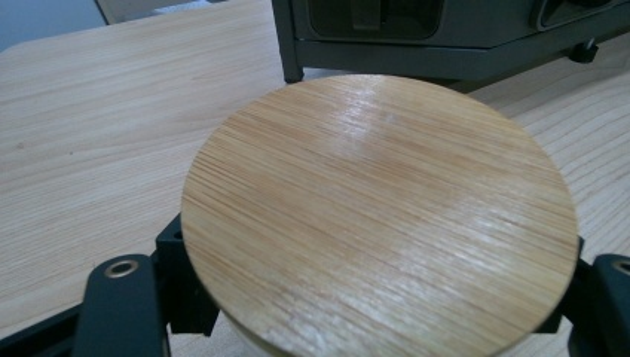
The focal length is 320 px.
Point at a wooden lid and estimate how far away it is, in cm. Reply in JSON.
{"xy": [379, 216], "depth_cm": 5.3}
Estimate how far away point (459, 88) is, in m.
0.234
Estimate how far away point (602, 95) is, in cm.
21.8
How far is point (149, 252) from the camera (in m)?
0.155
